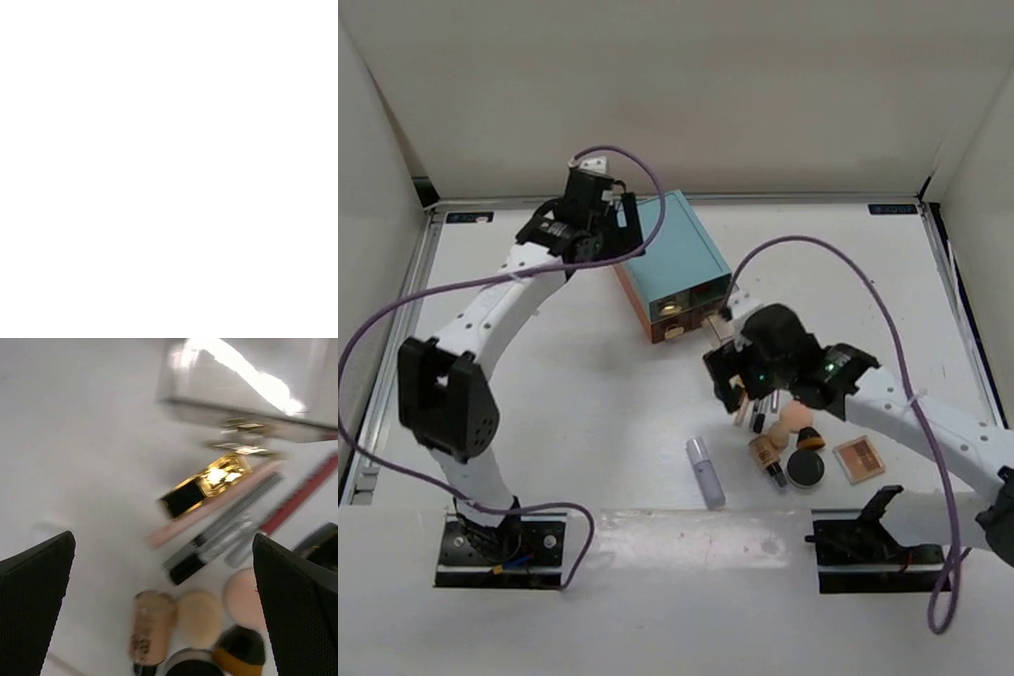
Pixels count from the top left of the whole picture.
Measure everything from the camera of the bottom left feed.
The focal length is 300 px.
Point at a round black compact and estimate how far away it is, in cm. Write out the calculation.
Location: (194, 673)
Opposite edges: (163, 666), (217, 666)
Size in pixels = 217 − 163 = 54 px
Real size ≈ 5.1 cm
Distance from the camera = focal length × real size ÷ size in pixels = 300 × 5.1 ÷ 54 = 28.3 cm
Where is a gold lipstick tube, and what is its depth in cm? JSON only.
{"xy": [205, 485], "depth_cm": 24.0}
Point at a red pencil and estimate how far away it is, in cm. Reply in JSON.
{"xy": [304, 492], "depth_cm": 25.0}
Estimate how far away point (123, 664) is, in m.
0.288
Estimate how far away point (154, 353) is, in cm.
24.8
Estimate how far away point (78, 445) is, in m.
0.262
